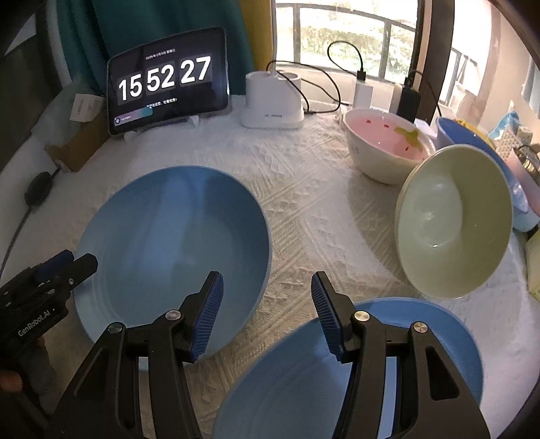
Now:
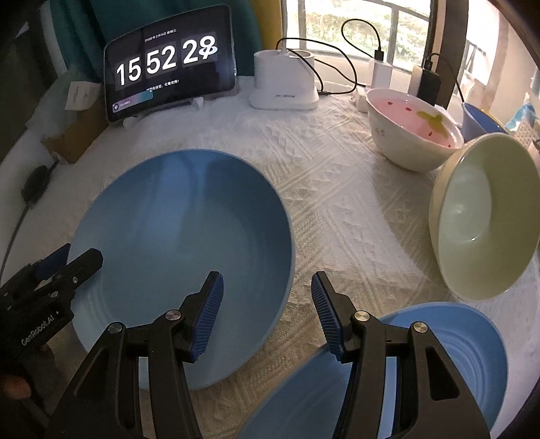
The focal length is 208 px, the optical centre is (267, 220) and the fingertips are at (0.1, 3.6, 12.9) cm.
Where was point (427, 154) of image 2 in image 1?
[397, 168]
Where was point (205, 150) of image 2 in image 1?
[199, 166]
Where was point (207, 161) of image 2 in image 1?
[204, 178]
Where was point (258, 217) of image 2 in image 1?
[244, 225]
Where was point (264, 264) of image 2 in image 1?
[247, 265]
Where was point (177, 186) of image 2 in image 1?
[176, 198]
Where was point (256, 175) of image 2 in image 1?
[243, 189]
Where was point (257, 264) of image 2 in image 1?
[242, 265]
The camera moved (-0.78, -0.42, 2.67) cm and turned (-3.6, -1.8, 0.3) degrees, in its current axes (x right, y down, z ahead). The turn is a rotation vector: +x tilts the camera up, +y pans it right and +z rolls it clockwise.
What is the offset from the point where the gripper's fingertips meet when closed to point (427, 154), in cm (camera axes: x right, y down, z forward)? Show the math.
In image 1: (397, 168)
Lens distortion: too large to triangulate
Depth: about 13.5 cm
Right of the camera: about 14.0 cm
Down from the camera: about -5.8 cm
Offset = (right, down, depth) - fingertips = (14.0, -5.8, 13.5) - (0.1, 3.6, 12.9) = (13.9, -9.4, 0.6) cm
Between the fingers? no
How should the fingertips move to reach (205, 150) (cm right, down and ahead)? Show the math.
In image 1: (199, 166)
Lens distortion: small
With the camera's turn undone = (199, 166) rotated by (3.6, 1.8, -0.3) degrees = (205, 153)
Shift in y = 153 - 150 = 3 px, too small to triangulate
Depth: about 16.7 cm
Right of the camera: about -5.3 cm
Down from the camera: about -6.0 cm
Offset = (right, down, depth) - fingertips = (-5.3, -6.0, 16.7) - (0.1, 3.6, 12.9) = (-5.4, -9.6, 3.8) cm
Between the fingers? no
